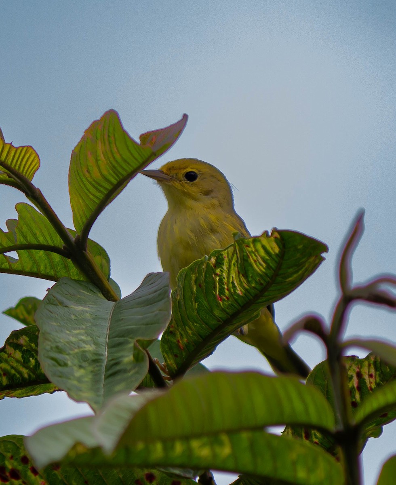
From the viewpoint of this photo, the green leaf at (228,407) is 33.0 cm away.
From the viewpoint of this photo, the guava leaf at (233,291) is 40.8 cm away.
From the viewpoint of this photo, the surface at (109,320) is 39.1 cm away.
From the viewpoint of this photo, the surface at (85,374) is 36.6 cm away.
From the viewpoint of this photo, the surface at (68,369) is 36.6 cm away.
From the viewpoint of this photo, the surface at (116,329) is 38.5 cm away.
